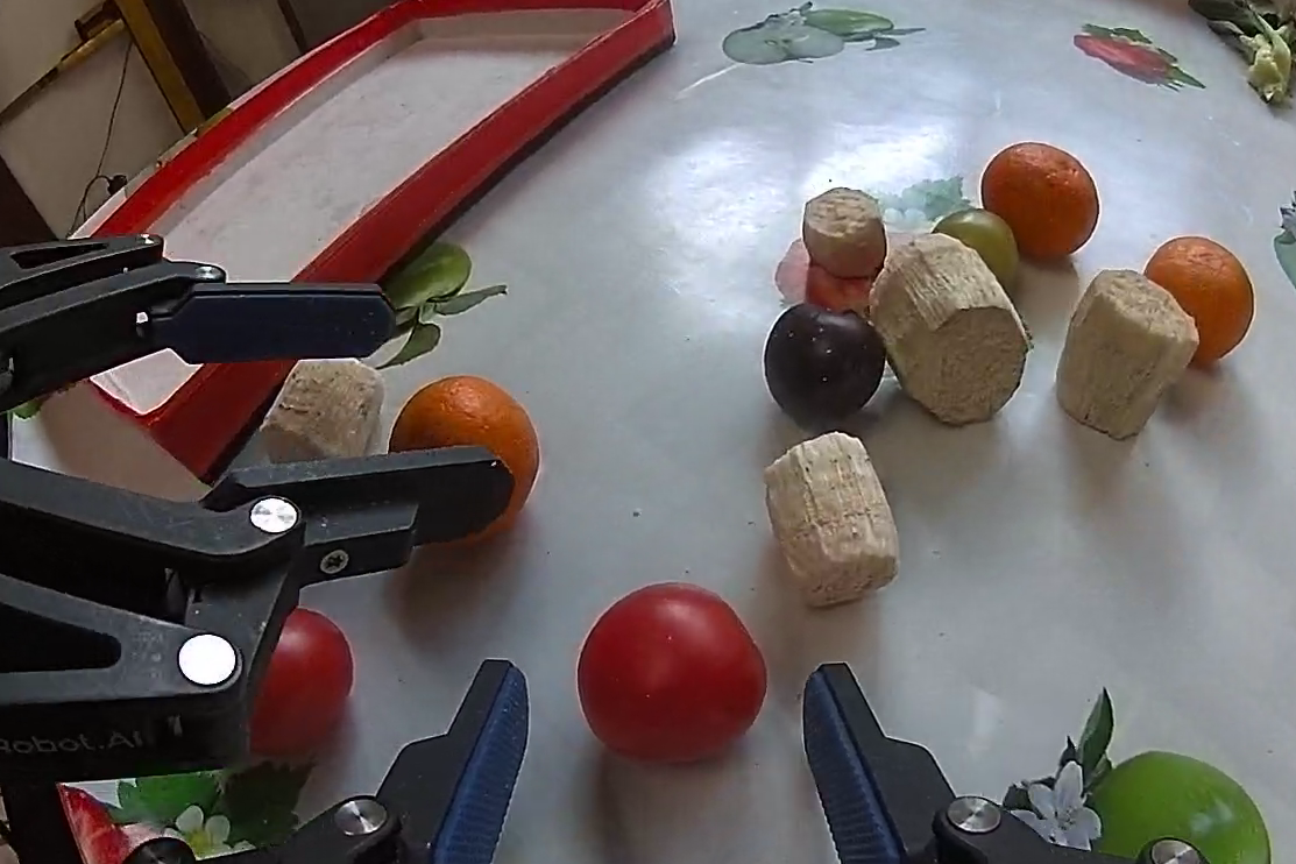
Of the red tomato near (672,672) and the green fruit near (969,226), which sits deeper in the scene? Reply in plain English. Of the red tomato near (672,672) and the green fruit near (969,226), the one sitting further away is the green fruit.
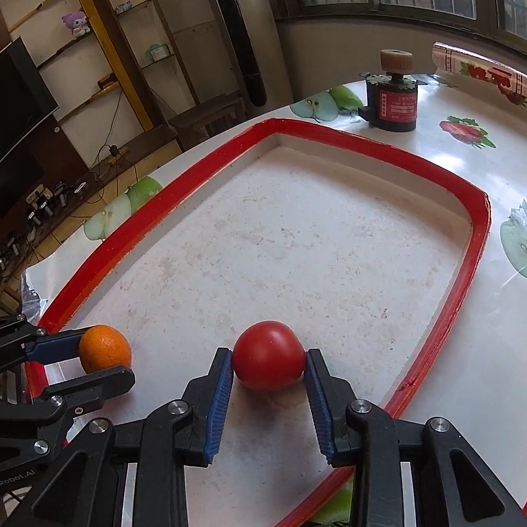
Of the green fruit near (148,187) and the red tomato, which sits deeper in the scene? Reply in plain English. Of the green fruit near (148,187) and the red tomato, the one sitting further away is the green fruit.
